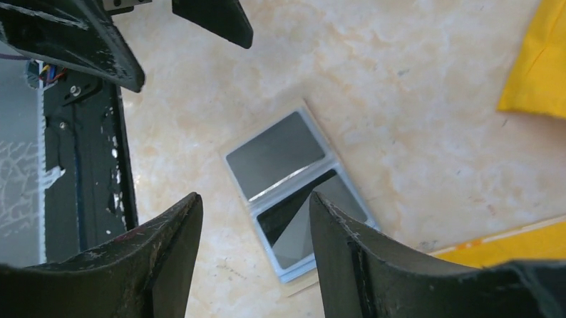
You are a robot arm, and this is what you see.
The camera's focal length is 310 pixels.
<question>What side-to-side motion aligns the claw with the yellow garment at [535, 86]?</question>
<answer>Best guess: 7.8 inches right.</answer>
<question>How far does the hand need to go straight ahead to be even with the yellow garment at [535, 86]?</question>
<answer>That'd be 3.8 inches.</answer>
